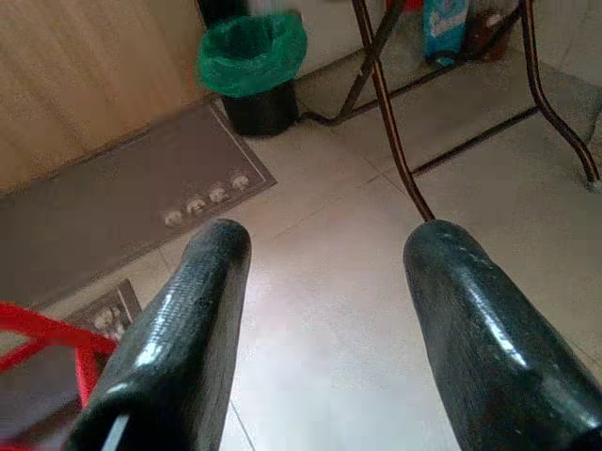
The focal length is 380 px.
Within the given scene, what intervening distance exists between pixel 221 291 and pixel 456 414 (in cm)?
5.0

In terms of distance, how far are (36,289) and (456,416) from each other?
1145mm

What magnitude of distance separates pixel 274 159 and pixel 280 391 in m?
0.632

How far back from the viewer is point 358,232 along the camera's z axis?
0.906 meters

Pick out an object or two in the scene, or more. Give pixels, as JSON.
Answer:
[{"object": "green bin", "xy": [252, 56]}]

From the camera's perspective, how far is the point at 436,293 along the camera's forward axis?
8.0cm

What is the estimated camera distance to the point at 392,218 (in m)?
0.913

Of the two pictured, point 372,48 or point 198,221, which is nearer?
point 372,48

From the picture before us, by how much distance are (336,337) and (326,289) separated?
0.108 metres

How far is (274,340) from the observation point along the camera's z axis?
0.794 m

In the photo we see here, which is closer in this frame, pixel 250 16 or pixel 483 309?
pixel 483 309

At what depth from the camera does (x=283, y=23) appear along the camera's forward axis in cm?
101.1

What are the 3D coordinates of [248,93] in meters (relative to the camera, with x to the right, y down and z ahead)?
(-0.146, -0.336, 1.009)

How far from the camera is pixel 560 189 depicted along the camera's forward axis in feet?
2.935

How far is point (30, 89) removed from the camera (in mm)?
1019

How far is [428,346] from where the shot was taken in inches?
3.42

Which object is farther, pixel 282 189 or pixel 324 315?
pixel 282 189

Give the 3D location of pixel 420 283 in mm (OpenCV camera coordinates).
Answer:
(28, 15, 92)
